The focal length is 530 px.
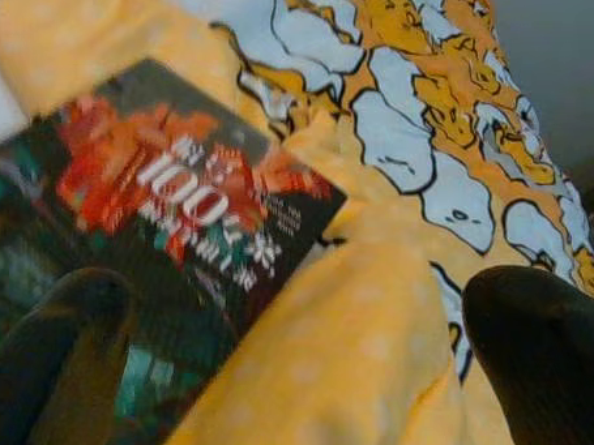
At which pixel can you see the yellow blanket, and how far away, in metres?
[364,366], 0.205 metres

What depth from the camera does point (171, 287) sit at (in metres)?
0.225

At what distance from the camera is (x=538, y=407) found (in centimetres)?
8.1

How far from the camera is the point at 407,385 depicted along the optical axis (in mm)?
222

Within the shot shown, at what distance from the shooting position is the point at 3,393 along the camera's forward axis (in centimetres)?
6.0

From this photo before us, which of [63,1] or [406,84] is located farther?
[406,84]

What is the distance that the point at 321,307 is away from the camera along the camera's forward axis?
22.8 centimetres

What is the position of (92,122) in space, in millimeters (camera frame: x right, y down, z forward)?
(-104, -51, 264)

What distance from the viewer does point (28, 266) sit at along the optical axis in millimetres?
206

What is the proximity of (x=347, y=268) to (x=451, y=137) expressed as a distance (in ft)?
1.366

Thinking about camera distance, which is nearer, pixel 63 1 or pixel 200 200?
pixel 200 200

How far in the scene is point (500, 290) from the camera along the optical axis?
0.092 m

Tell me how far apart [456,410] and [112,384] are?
0.649 feet

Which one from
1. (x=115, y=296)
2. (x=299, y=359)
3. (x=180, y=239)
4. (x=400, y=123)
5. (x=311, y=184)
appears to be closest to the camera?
(x=115, y=296)

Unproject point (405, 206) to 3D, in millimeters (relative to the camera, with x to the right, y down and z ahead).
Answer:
(92, -13, 459)

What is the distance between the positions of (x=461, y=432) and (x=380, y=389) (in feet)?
0.215

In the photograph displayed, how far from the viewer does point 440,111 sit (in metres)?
0.639

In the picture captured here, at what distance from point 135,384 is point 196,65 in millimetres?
208
